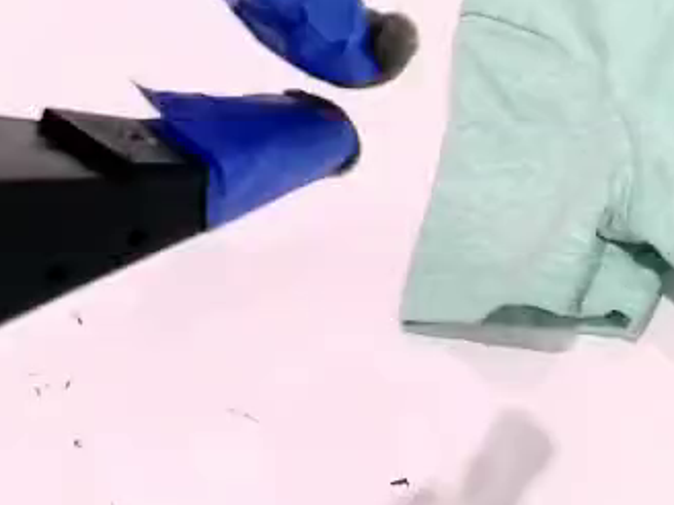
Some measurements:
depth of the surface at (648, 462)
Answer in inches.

7.1

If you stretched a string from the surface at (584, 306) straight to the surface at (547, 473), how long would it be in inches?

1.6

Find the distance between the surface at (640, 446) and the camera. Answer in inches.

7.1

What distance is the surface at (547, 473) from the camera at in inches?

7.6

